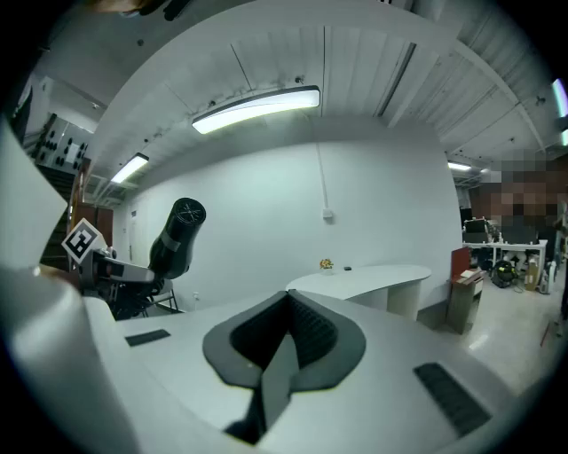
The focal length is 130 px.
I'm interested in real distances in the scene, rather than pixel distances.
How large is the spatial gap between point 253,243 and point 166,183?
181.5 cm

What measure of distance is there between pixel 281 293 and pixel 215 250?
1.602 metres

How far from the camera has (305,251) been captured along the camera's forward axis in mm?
1301

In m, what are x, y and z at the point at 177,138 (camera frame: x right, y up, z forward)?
(-1.477, 1.187, 1.355)

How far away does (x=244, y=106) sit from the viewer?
0.863m

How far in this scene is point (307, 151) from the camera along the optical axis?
136.4cm

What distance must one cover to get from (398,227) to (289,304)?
1.588 m

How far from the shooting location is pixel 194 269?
4.881 feet

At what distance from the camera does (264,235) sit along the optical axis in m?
1.373

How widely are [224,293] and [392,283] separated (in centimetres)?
164.2

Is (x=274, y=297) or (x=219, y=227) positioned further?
(x=219, y=227)

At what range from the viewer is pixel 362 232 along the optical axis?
1228 mm

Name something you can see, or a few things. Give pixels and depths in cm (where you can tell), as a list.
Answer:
- tabletop (377,278): 79.9 cm
- hair dryer (178,233)

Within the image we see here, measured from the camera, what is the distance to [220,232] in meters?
1.457

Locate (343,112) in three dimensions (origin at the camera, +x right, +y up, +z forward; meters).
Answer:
(0.722, 1.404, 1.296)

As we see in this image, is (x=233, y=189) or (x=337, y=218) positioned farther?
(x=233, y=189)

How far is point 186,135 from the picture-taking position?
1352 mm
